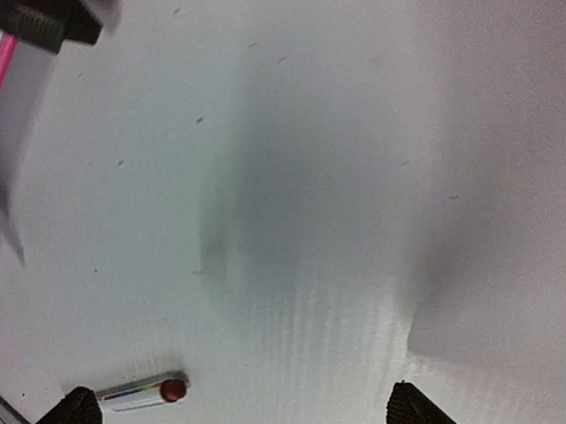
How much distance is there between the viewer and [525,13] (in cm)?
7.6

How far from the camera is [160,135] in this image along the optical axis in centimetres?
12.9

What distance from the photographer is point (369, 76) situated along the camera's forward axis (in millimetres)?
97

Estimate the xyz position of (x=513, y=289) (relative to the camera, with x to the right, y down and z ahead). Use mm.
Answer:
(63, 21, 94)

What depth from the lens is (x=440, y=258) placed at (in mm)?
101

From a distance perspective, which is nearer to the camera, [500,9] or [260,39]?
[500,9]

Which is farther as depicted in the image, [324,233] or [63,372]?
[63,372]

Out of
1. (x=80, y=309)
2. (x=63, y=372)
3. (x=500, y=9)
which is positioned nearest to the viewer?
(x=500, y=9)

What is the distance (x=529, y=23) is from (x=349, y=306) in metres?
0.093

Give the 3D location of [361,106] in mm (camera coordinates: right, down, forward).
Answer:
(21, -27, 100)

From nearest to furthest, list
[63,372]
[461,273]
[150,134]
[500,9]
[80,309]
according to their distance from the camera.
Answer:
[500,9] → [461,273] → [150,134] → [80,309] → [63,372]

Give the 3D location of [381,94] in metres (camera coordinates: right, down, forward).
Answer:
(0.026, -0.030, 0.097)

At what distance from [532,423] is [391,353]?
57mm

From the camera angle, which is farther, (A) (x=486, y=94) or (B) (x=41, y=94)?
(B) (x=41, y=94)

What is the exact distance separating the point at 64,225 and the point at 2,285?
0.375 feet

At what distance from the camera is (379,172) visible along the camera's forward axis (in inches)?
4.04

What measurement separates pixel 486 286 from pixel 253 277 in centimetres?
7.3

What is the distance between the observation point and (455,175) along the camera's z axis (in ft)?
0.310

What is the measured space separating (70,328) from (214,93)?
0.520 feet

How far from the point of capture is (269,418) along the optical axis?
0.469ft

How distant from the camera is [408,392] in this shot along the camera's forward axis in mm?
88

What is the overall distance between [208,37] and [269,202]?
5.5cm

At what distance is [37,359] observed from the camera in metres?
0.227
